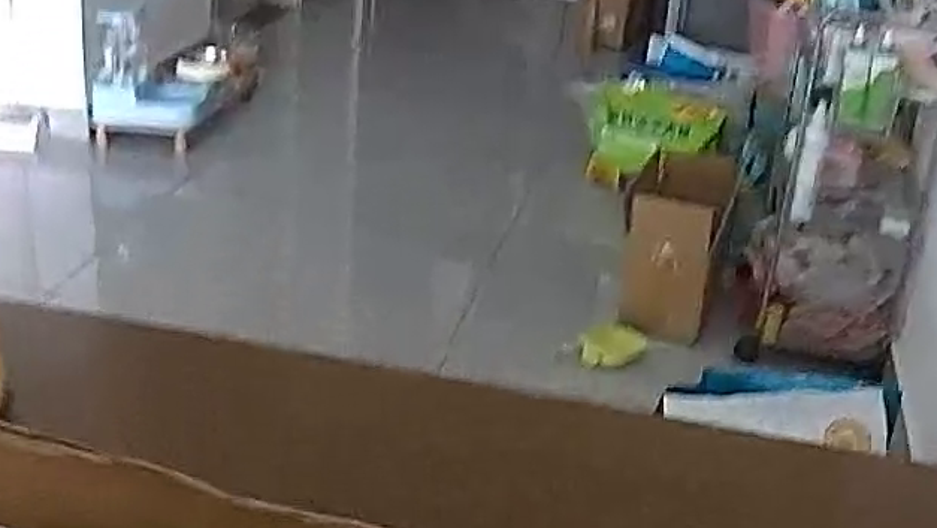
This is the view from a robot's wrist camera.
(1) Check whether the width of the cardboard box near (679, 207) is under 0.091 meters. Reply YES or NO.
Solution: NO.
(2) What's the distance to the cardboard box near (679, 207) from the camera position?
Solution: ~1.96 meters.
